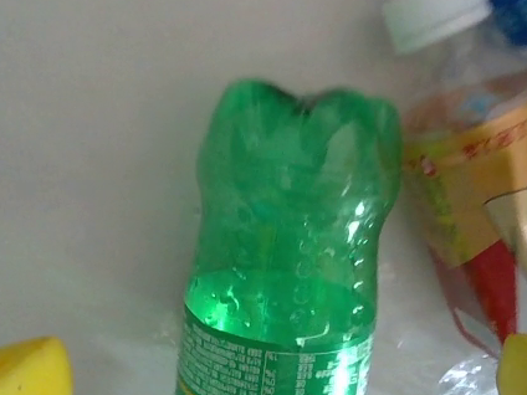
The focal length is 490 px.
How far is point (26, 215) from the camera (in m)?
0.17
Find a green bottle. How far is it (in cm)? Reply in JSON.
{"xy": [297, 174], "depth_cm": 13.0}
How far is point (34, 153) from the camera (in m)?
0.17
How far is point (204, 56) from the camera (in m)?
0.17
